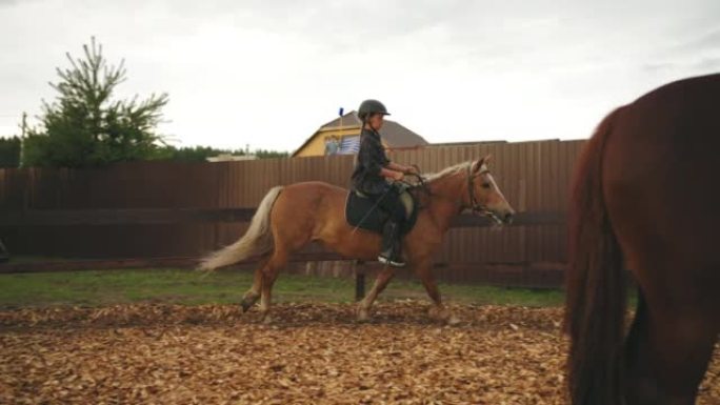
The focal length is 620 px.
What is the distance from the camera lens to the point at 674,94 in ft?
8.21

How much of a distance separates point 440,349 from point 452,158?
246 inches

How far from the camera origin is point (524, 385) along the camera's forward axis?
4285 millimetres

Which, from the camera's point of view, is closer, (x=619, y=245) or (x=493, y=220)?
(x=619, y=245)

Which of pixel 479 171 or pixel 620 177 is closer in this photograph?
pixel 620 177

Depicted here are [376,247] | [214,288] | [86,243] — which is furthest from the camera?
[86,243]

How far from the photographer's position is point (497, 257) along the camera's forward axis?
1077cm

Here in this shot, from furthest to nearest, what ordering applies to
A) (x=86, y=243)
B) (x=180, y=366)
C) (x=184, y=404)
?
(x=86, y=243)
(x=180, y=366)
(x=184, y=404)

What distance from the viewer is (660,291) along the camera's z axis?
237 cm

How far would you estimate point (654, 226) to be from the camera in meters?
2.39

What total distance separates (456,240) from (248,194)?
4.80 metres

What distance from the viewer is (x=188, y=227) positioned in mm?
14250

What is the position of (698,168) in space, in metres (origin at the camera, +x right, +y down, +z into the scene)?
(1.29, -0.13, 2.34)

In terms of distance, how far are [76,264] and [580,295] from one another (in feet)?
22.1

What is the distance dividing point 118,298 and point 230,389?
5547mm

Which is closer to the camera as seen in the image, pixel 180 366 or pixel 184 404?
pixel 184 404

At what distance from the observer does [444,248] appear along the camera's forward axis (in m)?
11.3

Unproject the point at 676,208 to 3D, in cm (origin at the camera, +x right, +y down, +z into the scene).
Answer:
(121, 2, 235)

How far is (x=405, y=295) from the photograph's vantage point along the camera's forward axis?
9.78 metres

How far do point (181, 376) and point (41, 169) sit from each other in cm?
1280

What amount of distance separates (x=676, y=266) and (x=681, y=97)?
27.2 inches

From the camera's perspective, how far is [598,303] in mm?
2680

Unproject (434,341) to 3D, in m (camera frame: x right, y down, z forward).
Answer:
(0.72, 1.35, 5.96)
